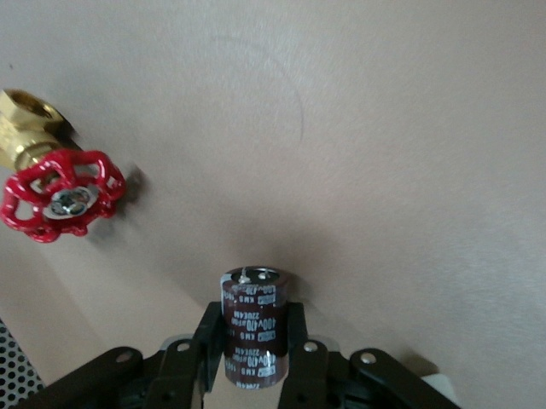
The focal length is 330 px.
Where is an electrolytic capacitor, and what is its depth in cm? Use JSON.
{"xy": [253, 327], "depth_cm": 14.1}
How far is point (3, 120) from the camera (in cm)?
15.5
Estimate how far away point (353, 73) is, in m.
0.146
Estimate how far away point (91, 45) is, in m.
0.167
